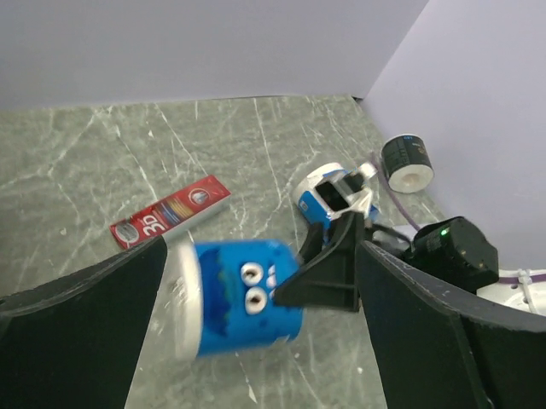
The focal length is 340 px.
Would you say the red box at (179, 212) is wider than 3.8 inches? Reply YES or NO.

NO

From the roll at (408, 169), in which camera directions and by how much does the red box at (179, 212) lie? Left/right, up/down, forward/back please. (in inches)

17.7 inches left, then 3.6 inches down, then 8.0 inches back

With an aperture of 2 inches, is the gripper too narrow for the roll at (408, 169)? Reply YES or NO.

YES

